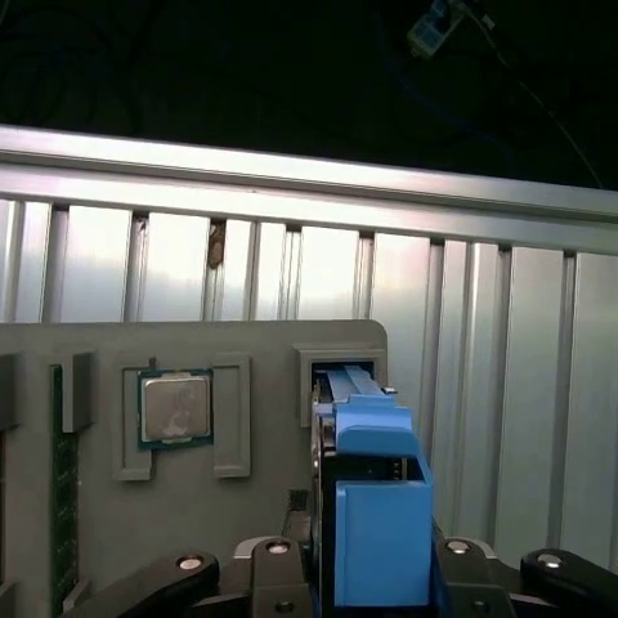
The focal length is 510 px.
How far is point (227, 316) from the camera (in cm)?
26.8
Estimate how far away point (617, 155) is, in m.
1.195
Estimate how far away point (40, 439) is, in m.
0.246
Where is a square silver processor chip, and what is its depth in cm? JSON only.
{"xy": [175, 406], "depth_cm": 24.7}
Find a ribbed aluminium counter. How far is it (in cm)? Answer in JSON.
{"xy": [538, 385], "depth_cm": 29.0}
